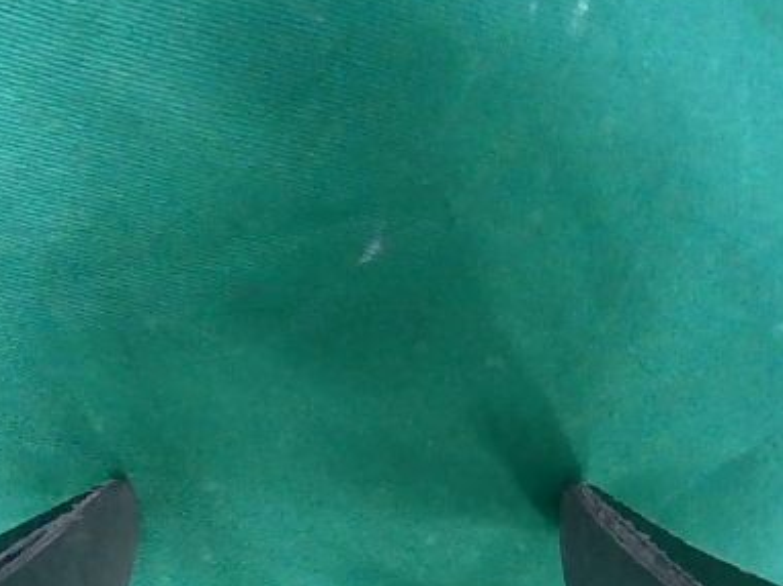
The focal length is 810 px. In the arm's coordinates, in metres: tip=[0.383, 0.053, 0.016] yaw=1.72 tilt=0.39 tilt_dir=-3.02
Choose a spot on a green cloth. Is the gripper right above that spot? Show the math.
Green cloth: at (226, 203)
Where the gripper would land: (347, 499)
Offset right in the picture ~ -0.017 m
Offset up in the picture ~ 0.055 m
Picture right, in the arm's axes = (cos(yaw), sin(yaw)) = (cos(1.72), sin(1.72)) = (-0.149, 0.989)
Picture up, in the arm's axes = (-sin(yaw), cos(yaw)) = (-0.989, -0.149)
Move = offset right * picture right + offset up * picture up = -0.017 * (-0.149, 0.989) + 0.055 * (-0.989, -0.149) = (-0.052, -0.025) m
Target = tip + move = (0.383, 0.053) + (-0.052, -0.025) = (0.331, 0.028) m
Distance to move = sqrt((-0.052)**2 + (-0.025)**2) = 0.058 m
Lined up (within 0.02 m)? 0.058 >= 0.02, so no
